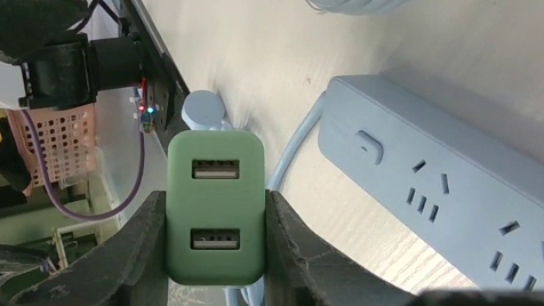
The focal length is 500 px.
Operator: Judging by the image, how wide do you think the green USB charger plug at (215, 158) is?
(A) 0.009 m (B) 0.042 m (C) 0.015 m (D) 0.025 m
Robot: D
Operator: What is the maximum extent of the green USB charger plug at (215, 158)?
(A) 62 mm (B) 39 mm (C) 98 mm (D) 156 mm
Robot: B
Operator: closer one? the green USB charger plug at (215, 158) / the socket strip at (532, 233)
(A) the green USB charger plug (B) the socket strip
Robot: A
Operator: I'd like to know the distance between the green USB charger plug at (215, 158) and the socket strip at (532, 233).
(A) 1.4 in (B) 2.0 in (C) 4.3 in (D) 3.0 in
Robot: C
